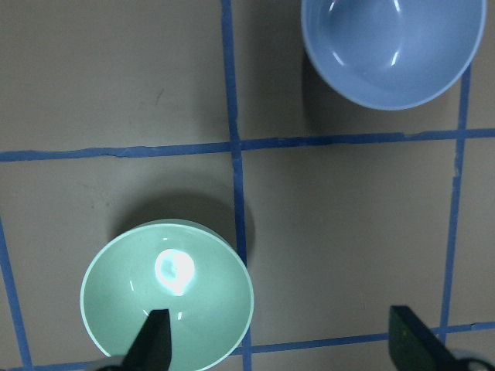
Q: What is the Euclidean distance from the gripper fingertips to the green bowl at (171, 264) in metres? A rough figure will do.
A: 0.23 m
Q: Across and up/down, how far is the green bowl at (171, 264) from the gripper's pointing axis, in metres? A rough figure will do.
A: 0.09 m left, then 0.05 m down
